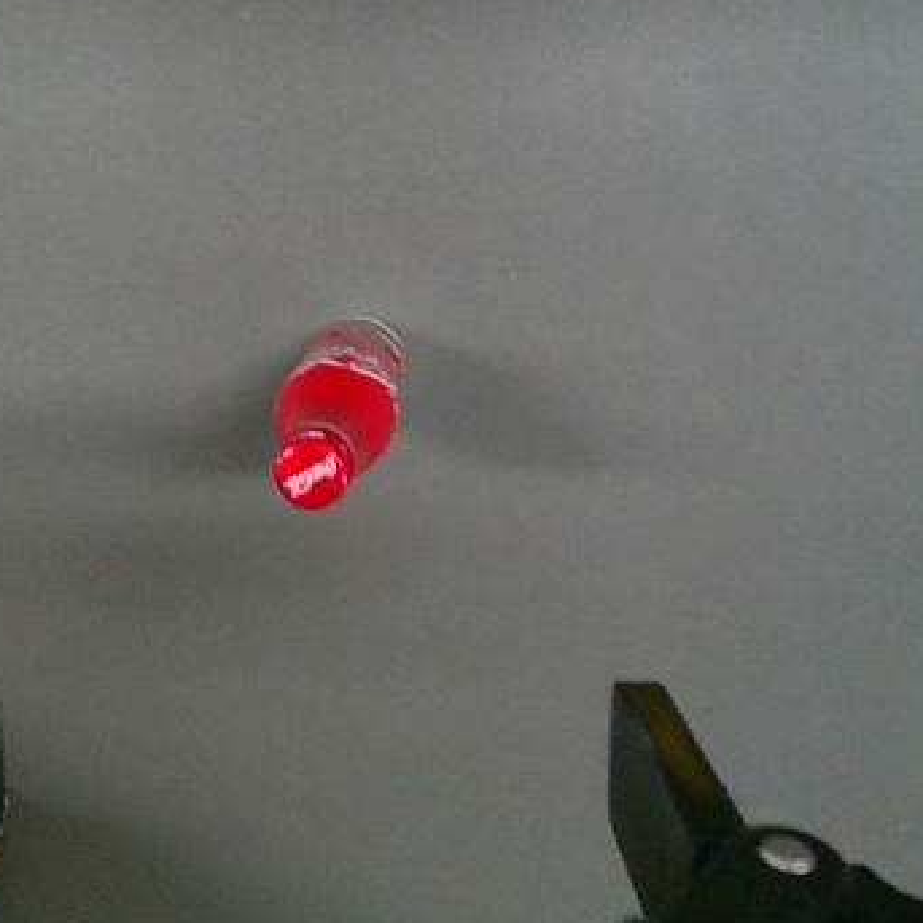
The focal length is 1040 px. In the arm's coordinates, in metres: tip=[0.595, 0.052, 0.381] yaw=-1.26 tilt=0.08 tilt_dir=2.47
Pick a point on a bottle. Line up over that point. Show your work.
Bottle: pixel (337, 404)
Spot straight below the gripper: (396, 316)
Gap right in the image ≈ -0.018 m
Gap up in the image ≈ -0.013 m
Image right, in the arm's axes = (cos(yaw), sin(yaw)) = (cos(-1.26), sin(-1.26)) = (0.306, -0.952)
Image up, in the arm's axes = (-sin(yaw), cos(yaw)) = (0.952, 0.306)
Move = gap right × image right + gap up × image up = -0.018 × (0.306, -0.952) + (-0.013) × (0.952, 0.306) = (-0.018, 0.013) m
New position = tip + move = (0.595, 0.052) + (-0.018, 0.013) = (0.577, 0.065) m
Length of the move = √((-0.018)² + 0.013²) = 0.022 m
Already lined up (within 0.02 m)? 0.022 ≥ 0.02, so no
